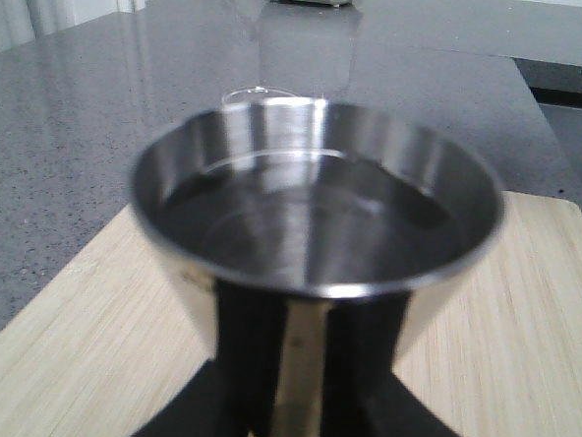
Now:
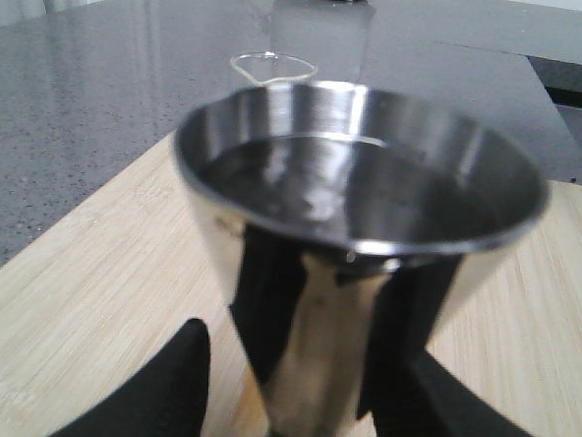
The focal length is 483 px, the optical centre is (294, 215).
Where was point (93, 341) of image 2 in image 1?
[105, 393]
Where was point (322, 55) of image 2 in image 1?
[311, 69]
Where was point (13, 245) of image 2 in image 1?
[19, 293]
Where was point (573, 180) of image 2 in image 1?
[561, 192]
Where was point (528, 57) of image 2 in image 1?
[513, 59]
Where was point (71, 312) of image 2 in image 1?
[81, 365]
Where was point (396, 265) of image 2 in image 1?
moved
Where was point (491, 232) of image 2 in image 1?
moved
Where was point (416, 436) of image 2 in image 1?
on the gripper
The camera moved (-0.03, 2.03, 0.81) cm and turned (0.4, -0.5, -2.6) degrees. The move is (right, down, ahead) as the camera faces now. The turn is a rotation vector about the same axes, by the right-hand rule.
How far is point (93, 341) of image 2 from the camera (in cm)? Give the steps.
Same point in image 1: (105, 393)
Lens distortion: small
Without the rotation = (105, 393) rotated by (-0.4, 0.5, 2.6) degrees = (101, 388)
Disparity in y = 388 - 341 = 47 px
Pixels from centre = 388 - 215 = 173 px
Depth = (focal length * move down - pixels from centre * move ahead) / disparity = (483 * 2.03 - 173 * 0.81) / 47 = (980.49 - 140.13) / 47 = 840.36 / 47 = 17.9 cm
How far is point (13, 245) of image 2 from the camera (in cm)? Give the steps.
Same point in image 1: (19, 293)
Lens distortion: small
Without the rotation = (19, 293) rotated by (-0.4, 0.5, 2.6) degrees = (21, 284)
Disparity in y = 284 - 245 = 39 px
Pixels from centre = 284 - 215 = 69 px
Depth = (focal length * move down - pixels from centre * move ahead) / disparity = (483 * 2.03 - 69 * 0.81) / 39 = (980.49 - 55.89) / 39 = 924.6 / 39 = 23.7 cm
